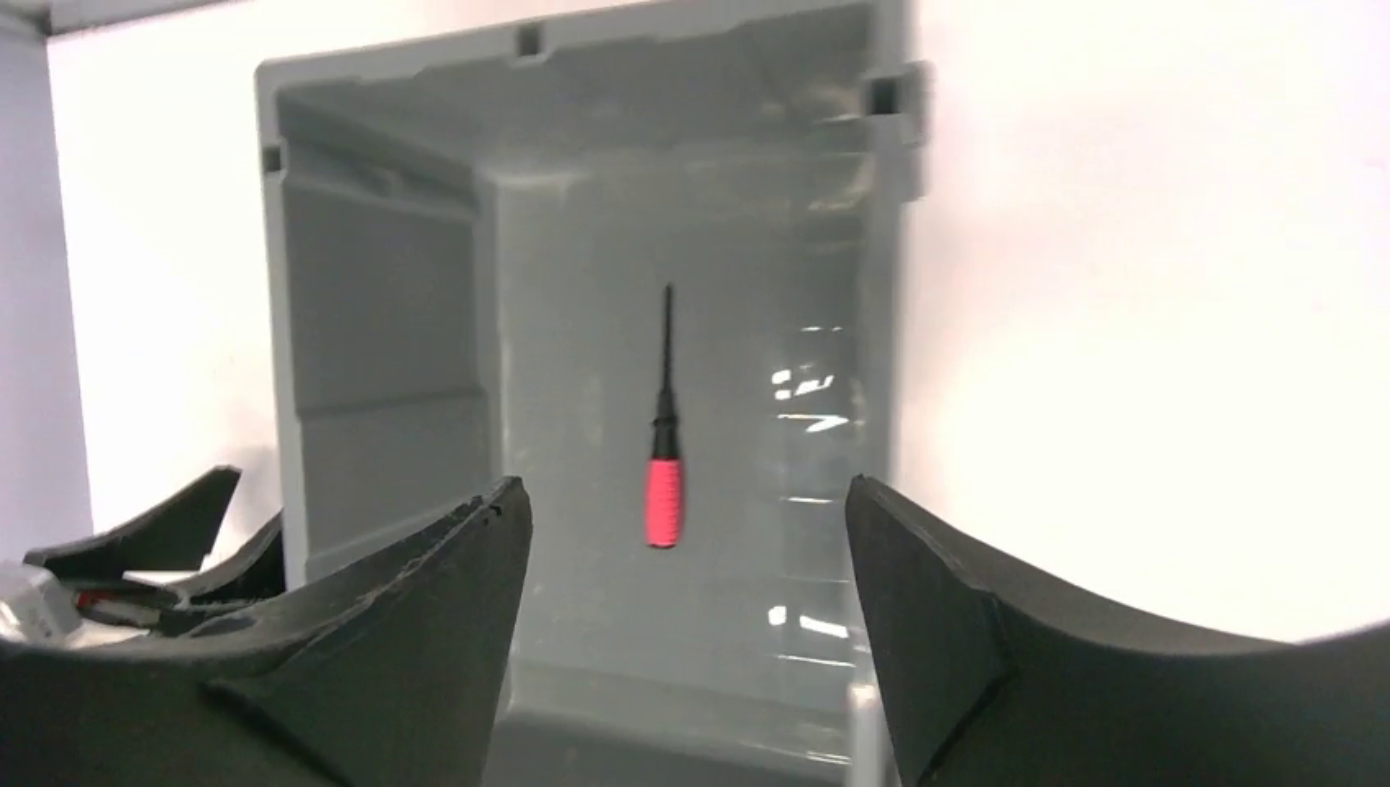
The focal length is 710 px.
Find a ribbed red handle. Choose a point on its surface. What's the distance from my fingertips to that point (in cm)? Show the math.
Where the fingertips would meet: at (689, 484), depth ≈ 14.9 cm
Ribbed red handle: at (663, 468), depth ≈ 44.1 cm
Forward = object depth - fingertip depth = 44.1 - 14.9 = 29.2 cm
Right of the fingertips ≈ -1.9 cm
Down from the fingertips ≈ 2.5 cm
Distance = sqrt(forward^2 + right^2 + down^2) = sqrt(29.2^2 + (-1.9)^2 + 2.5^2) = 29.4 cm
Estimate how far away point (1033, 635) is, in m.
0.066
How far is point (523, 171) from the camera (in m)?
0.455
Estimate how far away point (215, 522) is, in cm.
51.5
